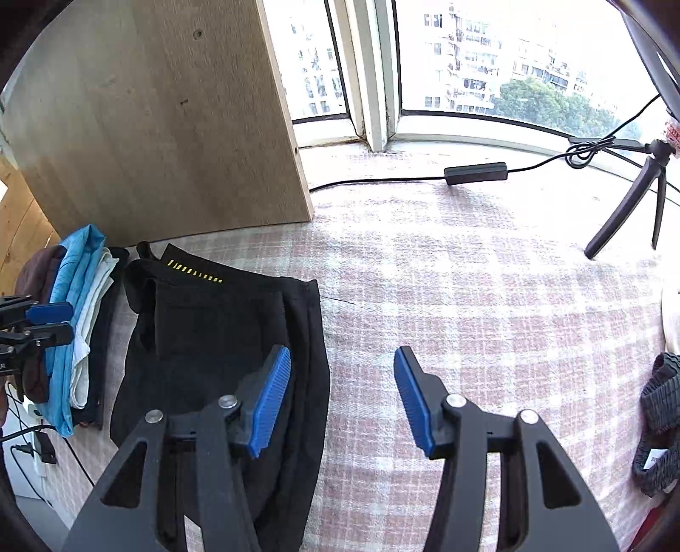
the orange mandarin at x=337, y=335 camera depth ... No orange mandarin in this image.
camera-to-spot at x=239, y=352 distance ... 19.5 centimetres.
pink checked cloth pixel ... x=489, y=306
